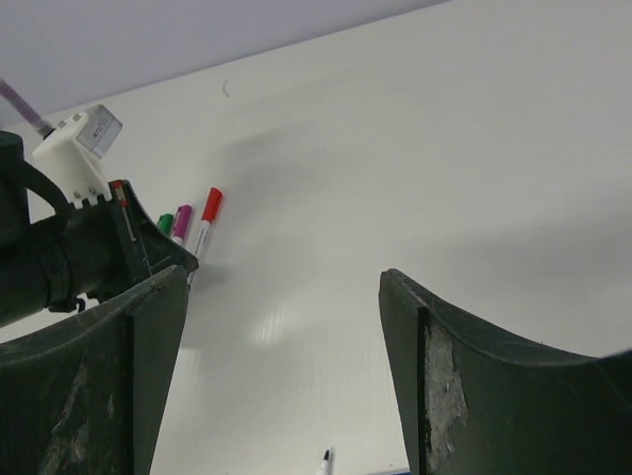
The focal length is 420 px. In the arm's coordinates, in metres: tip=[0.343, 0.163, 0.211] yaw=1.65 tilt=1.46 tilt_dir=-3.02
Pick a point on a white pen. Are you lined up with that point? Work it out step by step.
White pen: pixel (326, 460)
Where the gripper would land, going straight down: (397, 386)
Offset right in the picture ≈ -0.057 m
Offset up in the picture ≈ -0.047 m
Picture right, in the arm's axes = (cos(yaw), sin(yaw)) = (cos(1.65), sin(1.65)) = (-0.079, 0.997)
Picture up, in the arm's axes = (-sin(yaw), cos(yaw)) = (-0.997, -0.079)
Move = offset right · picture right + offset up · picture up = -0.057 · (-0.079, 0.997) + (-0.047) · (-0.997, -0.079) = (0.051, -0.053) m
Goal = tip + move = (0.343, 0.163) + (0.051, -0.053) = (0.394, 0.110) m
Length of the move = √(0.051² + (-0.053)²) = 0.074 m
Lined up (within 0.02 m)? 0.074 ≥ 0.02, so no
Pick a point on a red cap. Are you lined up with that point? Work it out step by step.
Red cap: pixel (214, 201)
Where the gripper would land, going straight down: (397, 386)
Offset right in the picture ≈ -0.170 m
Offset up in the picture ≈ 0.203 m
Picture right, in the arm's axes = (cos(yaw), sin(yaw)) = (cos(1.65), sin(1.65)) = (-0.079, 0.997)
Picture up, in the arm's axes = (-sin(yaw), cos(yaw)) = (-0.997, -0.079)
Move = offset right · picture right + offset up · picture up = -0.170 · (-0.079, 0.997) + 0.203 · (-0.997, -0.079) = (-0.189, -0.186) m
Goal = tip + move = (0.343, 0.163) + (-0.189, -0.186) = (0.154, -0.023) m
Length of the move = √((-0.189)² + (-0.186)²) = 0.265 m
Lined up (within 0.02 m)? 0.265 ≥ 0.02, so no
